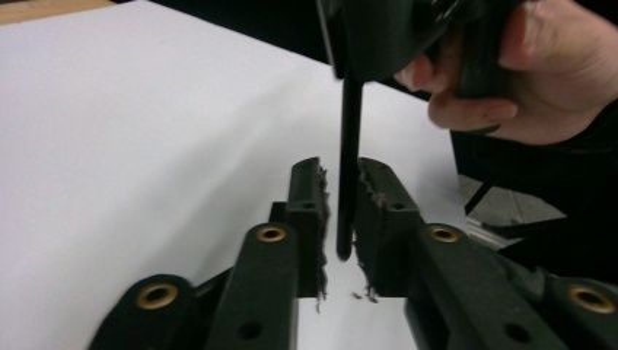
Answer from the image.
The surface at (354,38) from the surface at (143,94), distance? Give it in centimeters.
Around 28.5 cm.

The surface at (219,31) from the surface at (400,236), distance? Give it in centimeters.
Around 48.6 cm.

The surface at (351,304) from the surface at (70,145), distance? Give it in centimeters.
Around 22.7 cm.

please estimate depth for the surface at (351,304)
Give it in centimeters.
Its depth is about 19.0 cm.

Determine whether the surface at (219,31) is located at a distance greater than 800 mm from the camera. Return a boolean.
False

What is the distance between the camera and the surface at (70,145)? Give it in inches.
Maybe 9.0 in.

